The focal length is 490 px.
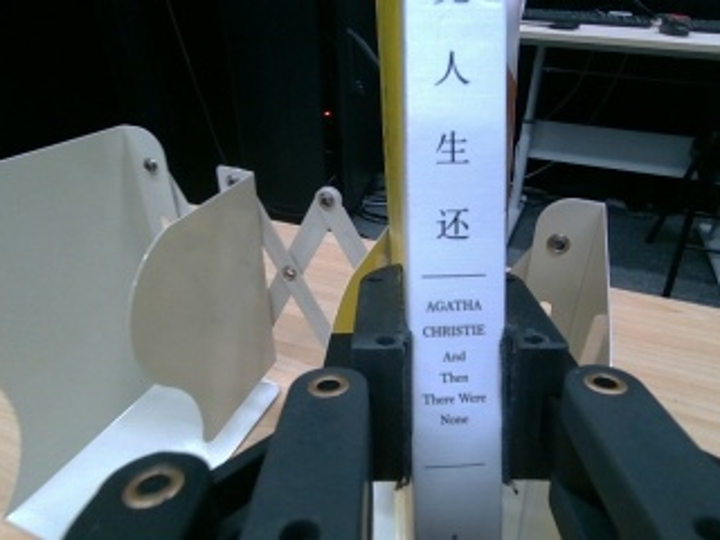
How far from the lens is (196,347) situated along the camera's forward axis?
0.861ft

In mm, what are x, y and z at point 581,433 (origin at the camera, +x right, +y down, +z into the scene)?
(29, 22, 63)

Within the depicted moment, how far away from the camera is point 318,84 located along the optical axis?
4.630ft

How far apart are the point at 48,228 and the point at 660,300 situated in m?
0.450

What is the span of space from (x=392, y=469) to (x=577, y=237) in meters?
0.160

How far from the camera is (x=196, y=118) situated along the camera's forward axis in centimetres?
158.7

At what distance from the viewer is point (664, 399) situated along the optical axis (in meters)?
0.318

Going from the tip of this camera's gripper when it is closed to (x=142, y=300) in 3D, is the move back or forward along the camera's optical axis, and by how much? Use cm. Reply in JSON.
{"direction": "forward", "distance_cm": 10.8}

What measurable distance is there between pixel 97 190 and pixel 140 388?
0.135 m

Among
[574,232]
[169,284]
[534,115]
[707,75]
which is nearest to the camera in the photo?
[574,232]

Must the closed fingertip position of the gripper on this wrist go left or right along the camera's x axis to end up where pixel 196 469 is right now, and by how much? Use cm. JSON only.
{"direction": "left", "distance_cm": 3.7}

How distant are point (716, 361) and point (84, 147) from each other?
44.1 cm

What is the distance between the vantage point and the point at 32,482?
277 millimetres

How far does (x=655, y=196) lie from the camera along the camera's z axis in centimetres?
192.3

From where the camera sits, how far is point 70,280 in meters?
0.274

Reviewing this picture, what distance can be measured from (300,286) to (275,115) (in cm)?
133.2

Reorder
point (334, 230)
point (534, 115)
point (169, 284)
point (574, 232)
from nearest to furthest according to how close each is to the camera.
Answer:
1. point (574, 232)
2. point (169, 284)
3. point (334, 230)
4. point (534, 115)

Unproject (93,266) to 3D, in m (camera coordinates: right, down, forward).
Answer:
(-0.149, -0.002, 0.285)

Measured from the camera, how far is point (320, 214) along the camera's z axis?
0.261 meters

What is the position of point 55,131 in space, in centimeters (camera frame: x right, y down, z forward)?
(-73.9, -33.7, 124.3)

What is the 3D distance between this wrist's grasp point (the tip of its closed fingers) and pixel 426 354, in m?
0.037

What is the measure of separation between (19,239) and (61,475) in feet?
0.452

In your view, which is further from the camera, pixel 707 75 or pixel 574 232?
pixel 707 75

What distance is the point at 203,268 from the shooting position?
0.249 m

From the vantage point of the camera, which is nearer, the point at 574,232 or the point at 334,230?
the point at 574,232

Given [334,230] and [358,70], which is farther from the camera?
[358,70]

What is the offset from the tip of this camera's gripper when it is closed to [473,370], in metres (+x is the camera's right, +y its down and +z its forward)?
(0.000, 0.009, -0.036)
